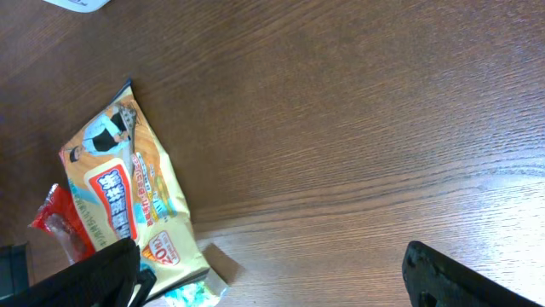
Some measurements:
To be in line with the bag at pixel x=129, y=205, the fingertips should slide 15.2 centimetres to the left.
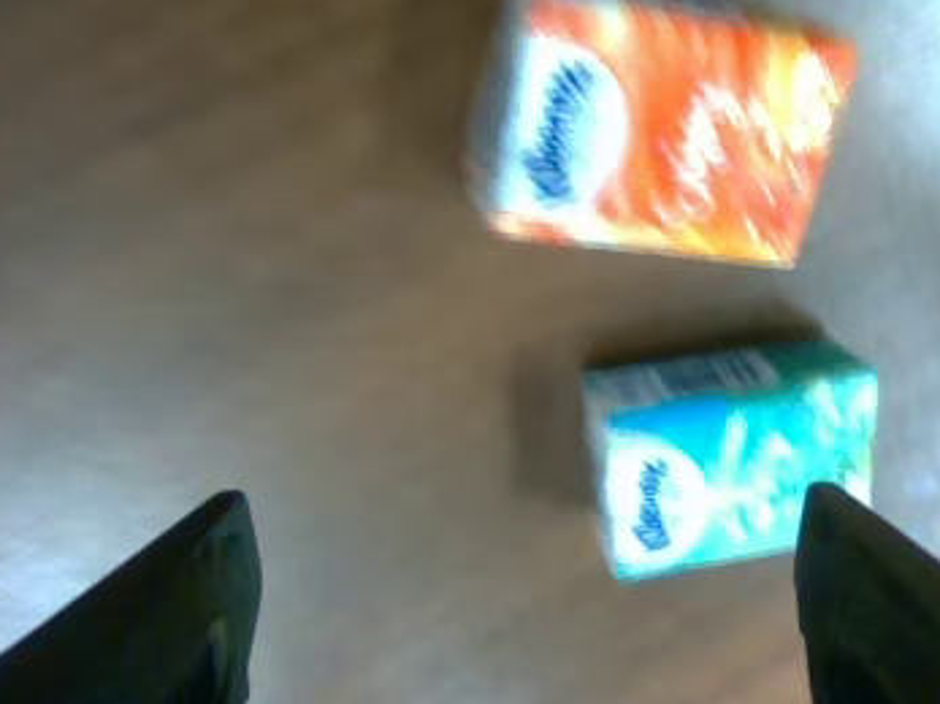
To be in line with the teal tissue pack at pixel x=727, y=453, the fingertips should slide 5.0 centimetres to the right.
